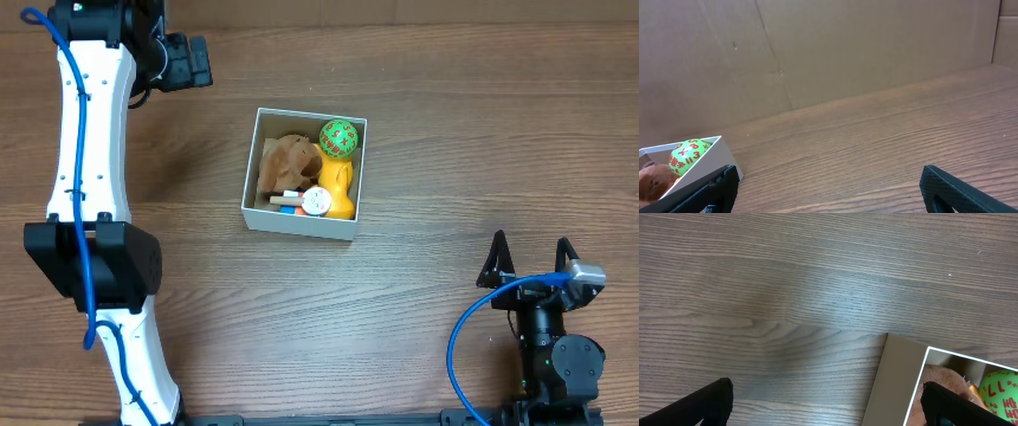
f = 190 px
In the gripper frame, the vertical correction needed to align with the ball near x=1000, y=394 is 0.103 m down.
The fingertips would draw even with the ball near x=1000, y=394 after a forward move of 0.091 m.
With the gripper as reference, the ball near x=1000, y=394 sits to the right.
